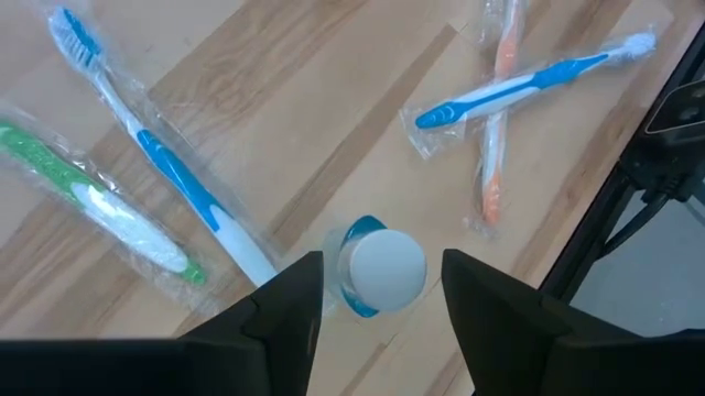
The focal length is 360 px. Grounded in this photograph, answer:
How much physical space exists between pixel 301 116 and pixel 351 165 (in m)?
0.038

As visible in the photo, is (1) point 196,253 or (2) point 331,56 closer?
(1) point 196,253

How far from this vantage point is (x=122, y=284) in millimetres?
164

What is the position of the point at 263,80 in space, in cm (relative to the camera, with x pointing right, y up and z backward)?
(-4.9, 6.5, -19.0)

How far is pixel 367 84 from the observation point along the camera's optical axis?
20.2 centimetres

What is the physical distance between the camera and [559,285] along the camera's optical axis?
21.1 centimetres

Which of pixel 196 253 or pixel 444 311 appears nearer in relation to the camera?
pixel 196 253

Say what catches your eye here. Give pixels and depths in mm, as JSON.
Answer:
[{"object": "wrapped green toothbrush", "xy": [105, 209], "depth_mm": 162}, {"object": "wrapped blue toothbrush", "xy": [177, 177], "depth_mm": 168}]

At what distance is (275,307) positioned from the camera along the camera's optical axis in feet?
0.226

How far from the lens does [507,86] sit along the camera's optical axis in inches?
7.79

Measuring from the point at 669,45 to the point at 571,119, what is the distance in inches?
4.23

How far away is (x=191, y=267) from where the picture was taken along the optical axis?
0.168 meters

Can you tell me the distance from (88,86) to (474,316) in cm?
19.9

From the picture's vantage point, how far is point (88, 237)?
163mm

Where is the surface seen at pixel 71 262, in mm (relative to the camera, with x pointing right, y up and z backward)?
(-129, -28, -161)

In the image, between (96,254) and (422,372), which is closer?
(96,254)

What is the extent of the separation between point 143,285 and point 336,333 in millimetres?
95

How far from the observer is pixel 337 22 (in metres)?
0.203
